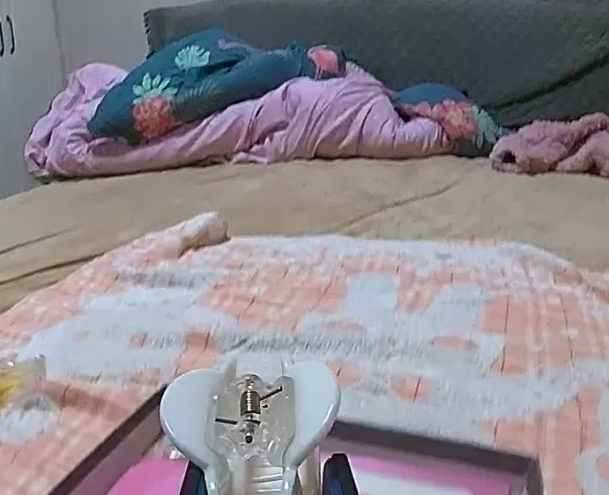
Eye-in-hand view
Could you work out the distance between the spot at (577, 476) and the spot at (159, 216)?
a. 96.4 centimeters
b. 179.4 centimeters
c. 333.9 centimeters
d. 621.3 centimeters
a
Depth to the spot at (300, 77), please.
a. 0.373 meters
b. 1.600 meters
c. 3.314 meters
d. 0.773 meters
b
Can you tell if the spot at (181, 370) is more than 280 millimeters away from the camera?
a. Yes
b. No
a
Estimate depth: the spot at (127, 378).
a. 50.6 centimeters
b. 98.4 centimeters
a
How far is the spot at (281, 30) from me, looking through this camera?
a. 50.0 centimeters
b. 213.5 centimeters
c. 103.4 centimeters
b
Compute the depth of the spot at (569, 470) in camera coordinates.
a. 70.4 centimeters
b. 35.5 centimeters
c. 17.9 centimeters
b
